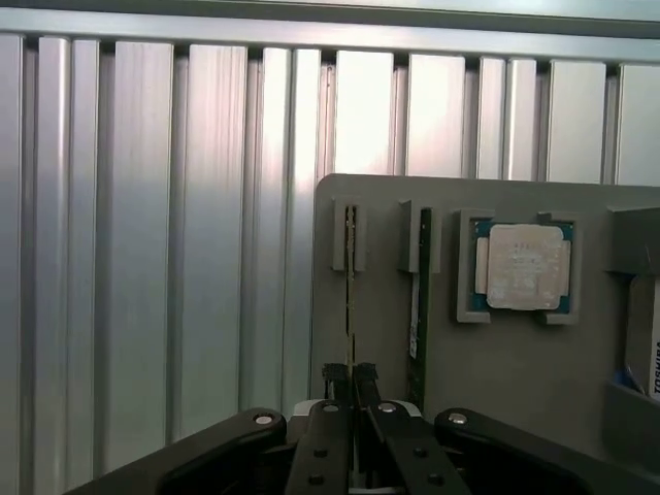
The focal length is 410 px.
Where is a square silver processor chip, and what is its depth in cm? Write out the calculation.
Position in the image: (528, 260)
Edges: (525, 309), (530, 225)
Apparent span = sqrt((530 - 525)**2 + (309 - 225)**2) = 84 px
Physical span ~ 4.3 cm
Distance from the camera = focal length * physical span / apparent span = 410 * 4.3 / 84 = 21.0 cm
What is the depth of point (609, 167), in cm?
22.8
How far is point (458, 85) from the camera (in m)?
0.224
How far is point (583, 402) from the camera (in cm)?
22.1
